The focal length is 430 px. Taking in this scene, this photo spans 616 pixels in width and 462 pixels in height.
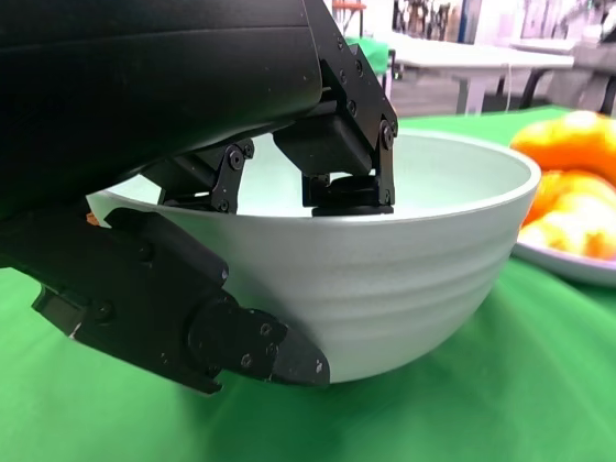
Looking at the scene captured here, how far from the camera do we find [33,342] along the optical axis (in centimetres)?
23.9

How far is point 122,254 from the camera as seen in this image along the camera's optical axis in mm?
69

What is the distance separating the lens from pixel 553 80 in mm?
1807

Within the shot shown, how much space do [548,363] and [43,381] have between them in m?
0.25

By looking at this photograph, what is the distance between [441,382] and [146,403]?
14.0cm

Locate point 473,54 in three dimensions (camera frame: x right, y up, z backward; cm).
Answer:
(51.9, 55.4, -131.9)

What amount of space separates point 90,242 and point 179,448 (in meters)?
0.15

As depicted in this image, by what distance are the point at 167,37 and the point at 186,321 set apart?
0.150 feet

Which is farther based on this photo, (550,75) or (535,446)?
(550,75)

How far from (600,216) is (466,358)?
0.16 meters

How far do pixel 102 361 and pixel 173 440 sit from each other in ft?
0.22

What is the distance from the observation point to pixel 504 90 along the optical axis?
1777 millimetres

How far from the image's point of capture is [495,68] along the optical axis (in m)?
1.20

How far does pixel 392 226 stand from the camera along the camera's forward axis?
0.10 metres

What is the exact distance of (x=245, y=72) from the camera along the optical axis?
64 millimetres

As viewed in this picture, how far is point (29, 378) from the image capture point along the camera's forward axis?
21.7cm

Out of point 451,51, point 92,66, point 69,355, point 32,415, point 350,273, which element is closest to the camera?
point 92,66

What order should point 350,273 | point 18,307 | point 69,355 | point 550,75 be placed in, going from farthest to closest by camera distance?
point 550,75, point 18,307, point 69,355, point 350,273

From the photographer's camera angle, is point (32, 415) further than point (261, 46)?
Yes

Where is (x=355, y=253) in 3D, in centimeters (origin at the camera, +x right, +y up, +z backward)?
(1.1, -0.5, -9.9)

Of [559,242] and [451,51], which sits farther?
[451,51]

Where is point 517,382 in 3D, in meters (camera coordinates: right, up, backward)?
(0.103, -0.074, -0.206)

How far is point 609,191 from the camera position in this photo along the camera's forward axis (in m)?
0.31
